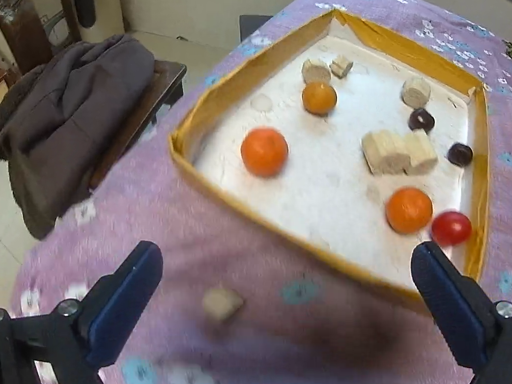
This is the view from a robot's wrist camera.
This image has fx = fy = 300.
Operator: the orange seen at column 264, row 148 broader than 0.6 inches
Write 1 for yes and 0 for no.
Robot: 1
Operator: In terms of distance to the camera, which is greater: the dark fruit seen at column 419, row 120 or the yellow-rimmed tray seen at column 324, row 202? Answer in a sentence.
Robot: That's the dark fruit.
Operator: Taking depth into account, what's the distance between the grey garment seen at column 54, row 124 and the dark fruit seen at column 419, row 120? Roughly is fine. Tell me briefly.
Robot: Straight line: 25 inches.
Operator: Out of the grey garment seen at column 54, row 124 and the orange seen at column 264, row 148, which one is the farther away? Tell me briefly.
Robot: The grey garment, by depth.
